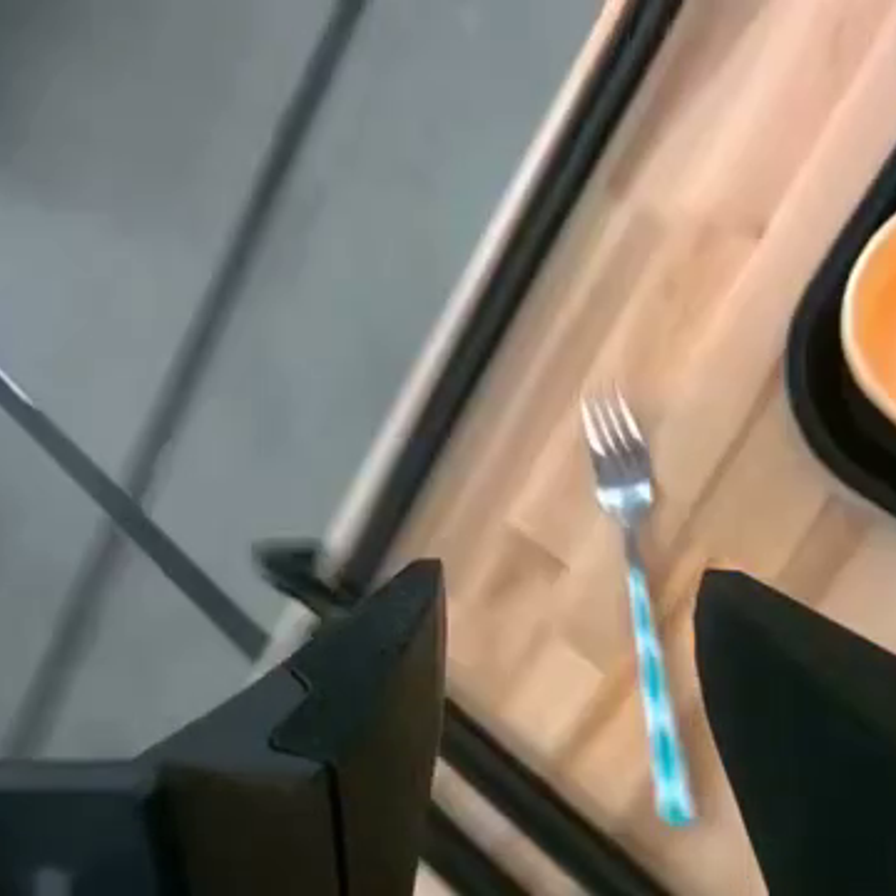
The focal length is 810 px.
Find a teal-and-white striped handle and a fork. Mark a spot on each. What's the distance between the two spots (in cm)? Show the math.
Teal-and-white striped handle: at (670, 772), depth ~ 37.8 cm
Fork: at (620, 456), depth ~ 40.5 cm
Offset across the image ~ 15.0 cm
Depth offset = 40.5 - 37.8 = 2.7 cm
Straight-line distance = sqrt(offset across the image**2 + depth offset**2) = sqrt(15.0**2 + 2.7**2) = 15.2 cm
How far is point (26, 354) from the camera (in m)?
2.048
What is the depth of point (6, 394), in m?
2.066
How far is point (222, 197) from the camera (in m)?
1.746
